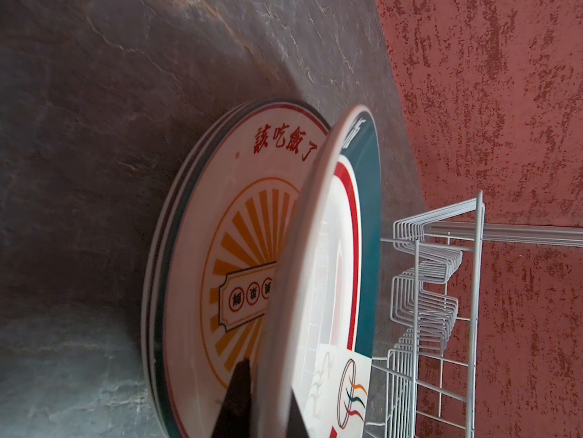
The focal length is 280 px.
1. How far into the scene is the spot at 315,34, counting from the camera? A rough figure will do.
I'd estimate 0.25 meters.
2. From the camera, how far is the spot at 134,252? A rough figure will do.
That's 0.12 meters.
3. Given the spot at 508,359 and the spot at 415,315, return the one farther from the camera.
The spot at 508,359.
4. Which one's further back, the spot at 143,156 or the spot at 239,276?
The more distant is the spot at 239,276.
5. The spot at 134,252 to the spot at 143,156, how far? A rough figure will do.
My estimate is 0.04 meters.
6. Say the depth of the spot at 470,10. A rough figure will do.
Around 0.39 meters.
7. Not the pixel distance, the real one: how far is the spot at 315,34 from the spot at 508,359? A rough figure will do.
Straight line: 0.81 meters.
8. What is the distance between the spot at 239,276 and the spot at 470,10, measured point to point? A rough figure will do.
It's about 0.44 meters.
